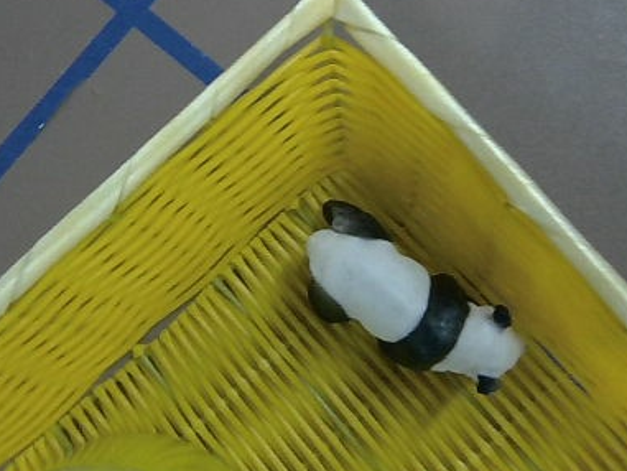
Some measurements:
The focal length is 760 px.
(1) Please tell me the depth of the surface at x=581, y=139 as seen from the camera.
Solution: 30.7 centimetres
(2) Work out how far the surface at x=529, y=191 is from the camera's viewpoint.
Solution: 23.8 centimetres
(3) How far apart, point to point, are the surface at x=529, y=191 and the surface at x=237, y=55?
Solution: 14.0 centimetres
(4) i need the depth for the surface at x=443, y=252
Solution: 29.8 centimetres
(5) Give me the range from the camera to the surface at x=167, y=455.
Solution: 27.7 centimetres
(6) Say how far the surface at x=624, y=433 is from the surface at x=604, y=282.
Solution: 8.1 centimetres
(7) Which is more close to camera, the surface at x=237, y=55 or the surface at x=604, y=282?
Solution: The surface at x=604, y=282
